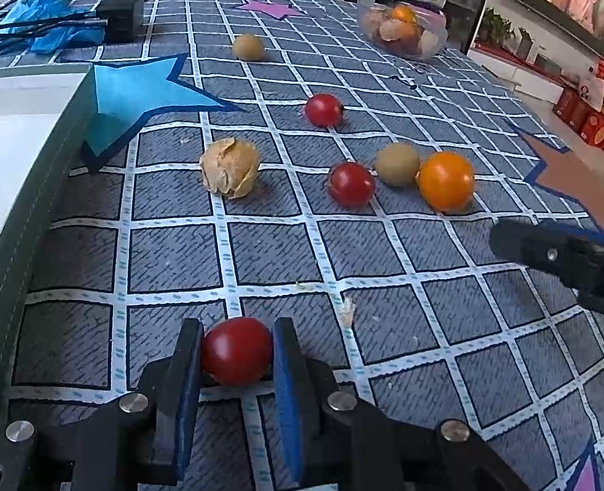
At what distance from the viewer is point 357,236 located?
0.598ft

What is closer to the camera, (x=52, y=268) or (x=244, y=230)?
(x=52, y=268)

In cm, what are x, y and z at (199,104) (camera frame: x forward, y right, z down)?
(23.0, -6.5, -9.3)

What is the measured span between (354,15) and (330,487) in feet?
2.06

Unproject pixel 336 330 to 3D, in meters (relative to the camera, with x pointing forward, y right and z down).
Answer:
(0.144, 0.014, 0.033)

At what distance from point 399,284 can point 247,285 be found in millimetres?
69

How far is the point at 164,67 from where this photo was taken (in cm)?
26.3

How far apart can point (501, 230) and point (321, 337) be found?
9.4cm

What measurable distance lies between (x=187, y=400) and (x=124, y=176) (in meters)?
0.13

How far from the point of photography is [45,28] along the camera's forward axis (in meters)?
0.25

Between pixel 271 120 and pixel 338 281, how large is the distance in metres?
0.13

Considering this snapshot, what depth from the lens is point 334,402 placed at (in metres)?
0.08

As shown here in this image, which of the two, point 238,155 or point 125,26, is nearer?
point 238,155

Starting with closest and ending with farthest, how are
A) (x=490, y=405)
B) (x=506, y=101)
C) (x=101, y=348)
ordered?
(x=101, y=348) < (x=490, y=405) < (x=506, y=101)

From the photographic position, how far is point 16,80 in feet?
0.56

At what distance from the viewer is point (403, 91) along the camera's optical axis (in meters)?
0.33

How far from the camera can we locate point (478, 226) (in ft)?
0.70

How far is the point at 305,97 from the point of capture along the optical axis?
27.3 cm

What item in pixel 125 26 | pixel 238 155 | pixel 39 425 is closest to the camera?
pixel 39 425

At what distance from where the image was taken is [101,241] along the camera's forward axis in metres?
0.14

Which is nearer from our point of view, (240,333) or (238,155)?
(240,333)

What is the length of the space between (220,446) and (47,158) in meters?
0.13

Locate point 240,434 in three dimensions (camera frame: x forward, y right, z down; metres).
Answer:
(0.109, -0.017, 0.060)
